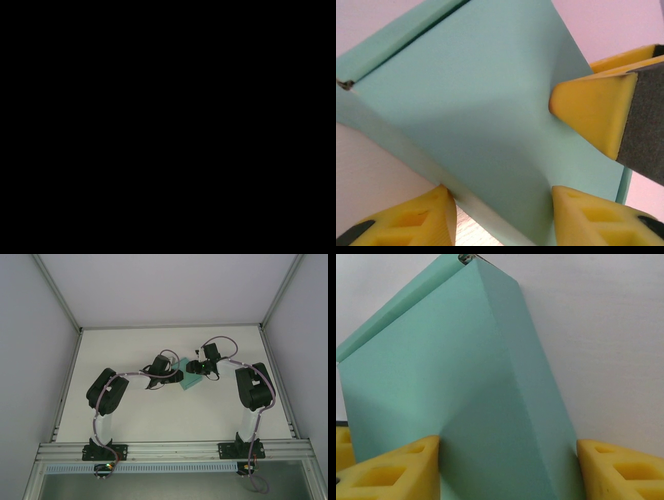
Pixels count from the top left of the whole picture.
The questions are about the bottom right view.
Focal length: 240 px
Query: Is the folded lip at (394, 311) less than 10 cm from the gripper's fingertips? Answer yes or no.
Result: Yes.
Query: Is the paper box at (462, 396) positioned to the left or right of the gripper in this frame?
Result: left
